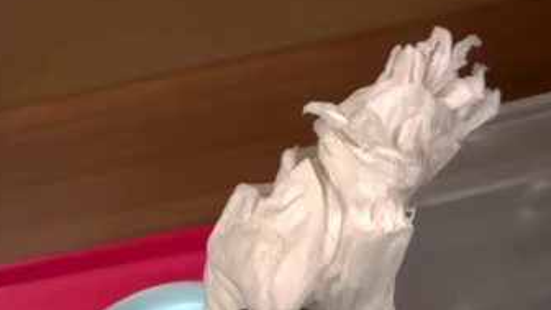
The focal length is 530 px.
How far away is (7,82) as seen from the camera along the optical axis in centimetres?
48.9

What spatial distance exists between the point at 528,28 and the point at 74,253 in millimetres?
448

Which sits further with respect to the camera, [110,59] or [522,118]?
[110,59]

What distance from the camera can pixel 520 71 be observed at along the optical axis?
0.474 metres

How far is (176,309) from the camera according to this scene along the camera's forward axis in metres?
0.382

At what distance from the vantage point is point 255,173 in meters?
0.447

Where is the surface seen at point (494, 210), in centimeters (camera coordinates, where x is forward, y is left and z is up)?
(40.5, -16.6, -4.2)

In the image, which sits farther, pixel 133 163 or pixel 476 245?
pixel 133 163

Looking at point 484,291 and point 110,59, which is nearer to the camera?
point 484,291

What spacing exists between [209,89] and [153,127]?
63 mm

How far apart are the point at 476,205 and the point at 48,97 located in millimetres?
400

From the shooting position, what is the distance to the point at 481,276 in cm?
38.2

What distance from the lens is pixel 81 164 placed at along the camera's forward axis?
18.49 inches

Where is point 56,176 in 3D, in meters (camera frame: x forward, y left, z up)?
(0.466, 0.192, -0.018)

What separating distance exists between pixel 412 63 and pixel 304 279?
0.060 m

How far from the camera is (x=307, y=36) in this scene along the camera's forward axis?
509 mm

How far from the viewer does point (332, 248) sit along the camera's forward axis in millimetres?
102

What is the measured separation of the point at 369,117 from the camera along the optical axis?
4.70 inches

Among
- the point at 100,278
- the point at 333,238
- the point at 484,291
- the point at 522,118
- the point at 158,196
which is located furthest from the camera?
the point at 158,196

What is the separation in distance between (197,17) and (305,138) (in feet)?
0.467

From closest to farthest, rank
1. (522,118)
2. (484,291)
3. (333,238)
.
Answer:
(333,238) < (522,118) < (484,291)

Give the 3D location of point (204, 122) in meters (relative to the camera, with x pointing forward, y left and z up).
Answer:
(0.481, 0.064, 0.030)

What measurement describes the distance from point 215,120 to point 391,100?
0.369m
